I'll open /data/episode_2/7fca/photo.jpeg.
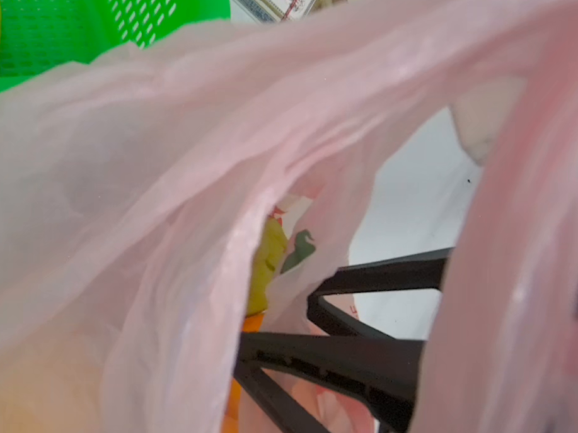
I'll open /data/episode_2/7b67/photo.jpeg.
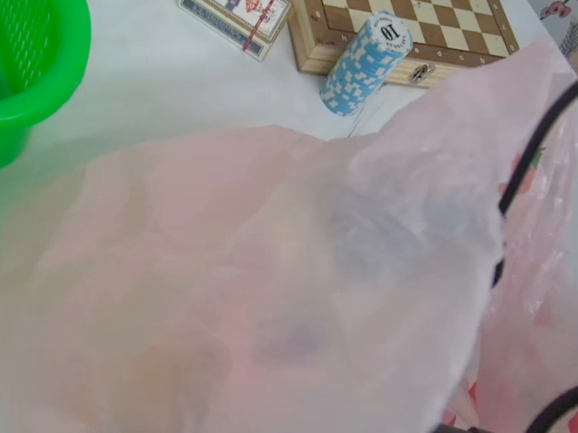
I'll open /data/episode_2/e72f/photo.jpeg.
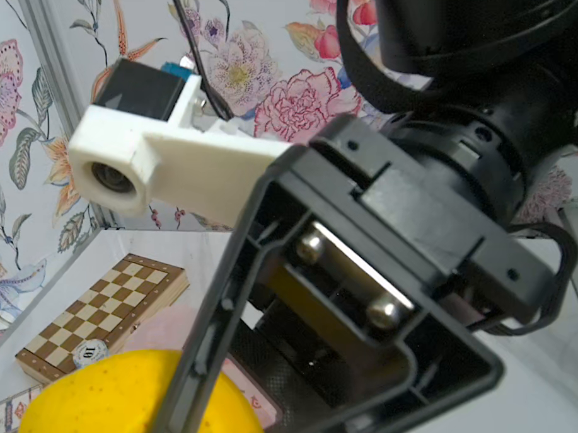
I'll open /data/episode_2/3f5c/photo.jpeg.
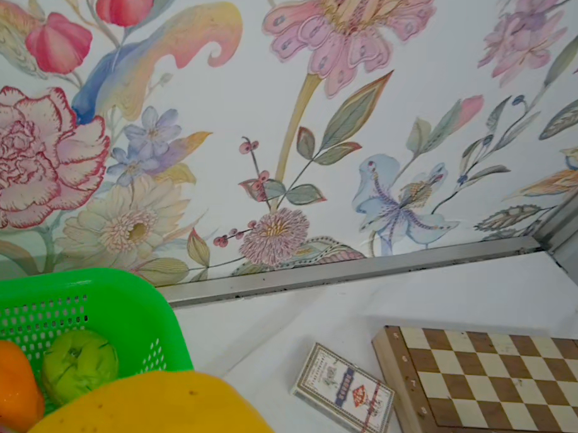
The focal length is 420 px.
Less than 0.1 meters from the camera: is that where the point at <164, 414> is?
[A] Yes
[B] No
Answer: A
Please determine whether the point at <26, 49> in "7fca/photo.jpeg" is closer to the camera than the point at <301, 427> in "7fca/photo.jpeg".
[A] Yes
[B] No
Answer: B
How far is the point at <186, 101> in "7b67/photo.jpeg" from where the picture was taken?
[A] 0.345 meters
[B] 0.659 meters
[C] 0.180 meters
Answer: A
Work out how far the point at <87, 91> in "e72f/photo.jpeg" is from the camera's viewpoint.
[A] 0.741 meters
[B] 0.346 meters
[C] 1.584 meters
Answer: A
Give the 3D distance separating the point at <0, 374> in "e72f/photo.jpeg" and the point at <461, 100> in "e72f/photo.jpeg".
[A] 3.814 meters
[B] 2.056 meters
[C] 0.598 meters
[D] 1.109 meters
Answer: C
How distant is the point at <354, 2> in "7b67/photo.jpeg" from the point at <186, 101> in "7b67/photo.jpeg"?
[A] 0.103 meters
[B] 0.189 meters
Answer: B
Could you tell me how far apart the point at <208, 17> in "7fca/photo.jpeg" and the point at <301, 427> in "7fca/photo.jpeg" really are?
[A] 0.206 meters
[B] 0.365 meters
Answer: A
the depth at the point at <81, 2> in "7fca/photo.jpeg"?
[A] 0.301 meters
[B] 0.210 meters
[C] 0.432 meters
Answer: A
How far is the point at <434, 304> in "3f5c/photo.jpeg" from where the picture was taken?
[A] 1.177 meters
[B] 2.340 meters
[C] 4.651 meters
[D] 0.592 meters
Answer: D
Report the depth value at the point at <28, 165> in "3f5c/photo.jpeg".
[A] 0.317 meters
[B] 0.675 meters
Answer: A
